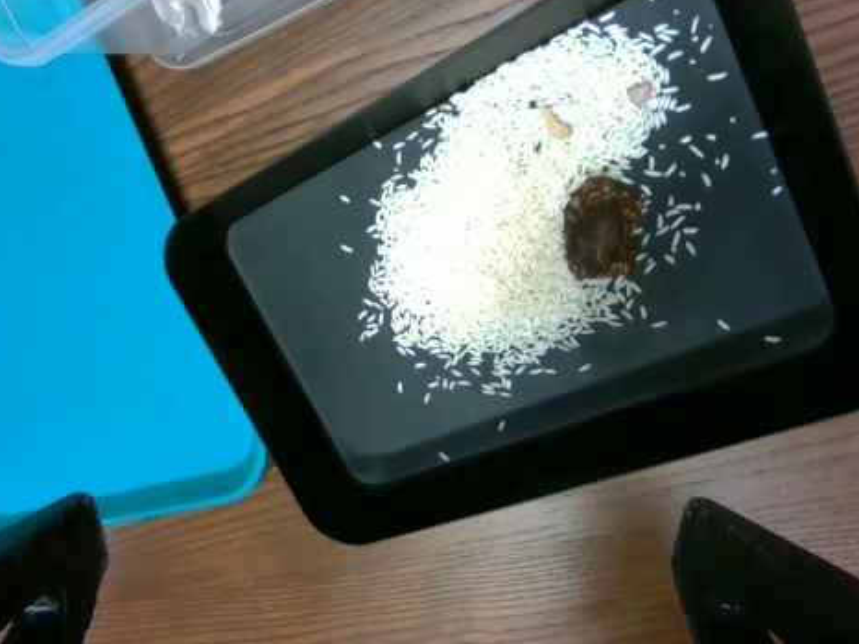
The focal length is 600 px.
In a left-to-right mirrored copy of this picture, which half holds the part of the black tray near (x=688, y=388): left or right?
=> Left.
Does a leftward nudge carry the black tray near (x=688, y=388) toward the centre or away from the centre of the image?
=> Toward the centre.
